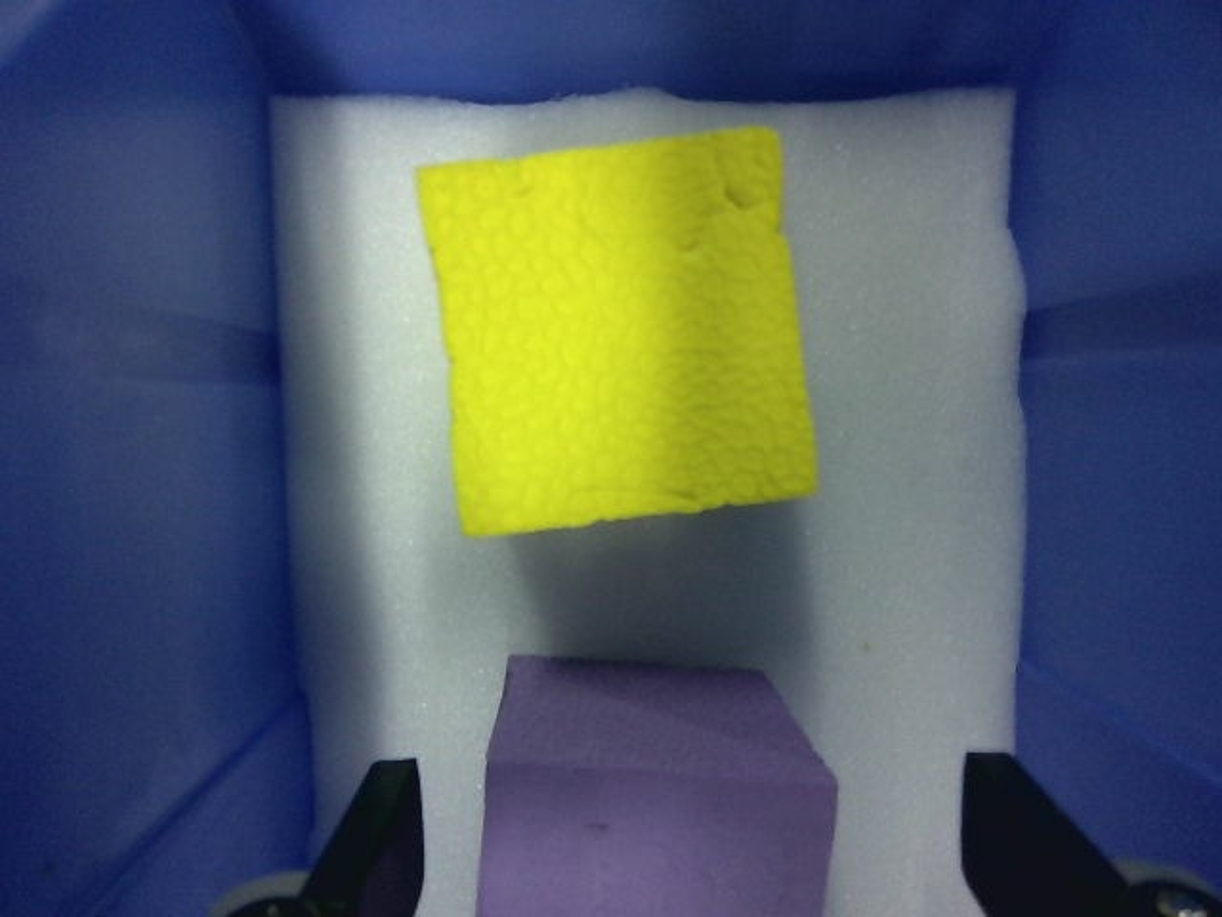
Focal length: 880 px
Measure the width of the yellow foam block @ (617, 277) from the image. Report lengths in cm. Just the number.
5.4
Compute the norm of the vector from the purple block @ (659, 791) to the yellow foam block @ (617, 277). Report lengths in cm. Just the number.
8.4
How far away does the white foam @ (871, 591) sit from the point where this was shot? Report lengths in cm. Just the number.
20.2
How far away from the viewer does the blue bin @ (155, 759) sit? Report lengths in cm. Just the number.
14.0
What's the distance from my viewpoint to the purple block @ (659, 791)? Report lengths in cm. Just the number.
14.6
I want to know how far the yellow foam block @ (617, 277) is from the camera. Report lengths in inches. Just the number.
5.4
